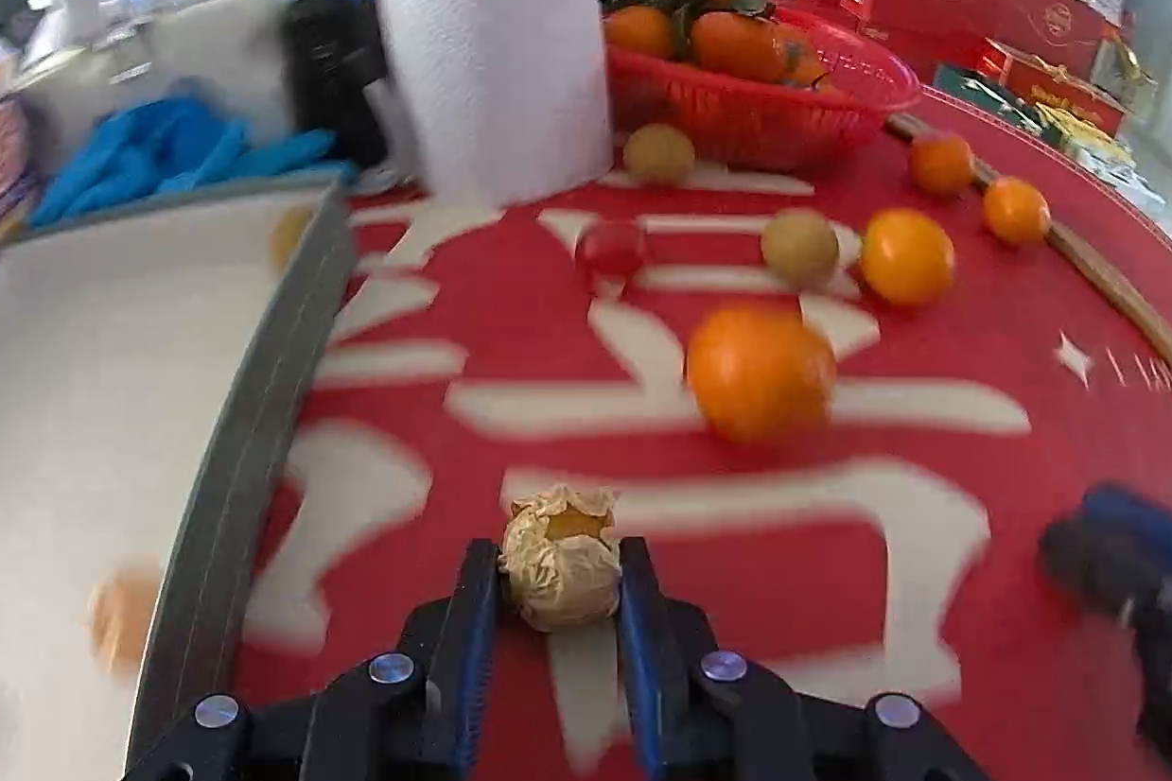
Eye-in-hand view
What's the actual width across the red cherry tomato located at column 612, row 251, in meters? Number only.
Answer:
0.024
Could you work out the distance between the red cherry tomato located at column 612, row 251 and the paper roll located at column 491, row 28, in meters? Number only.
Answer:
0.086
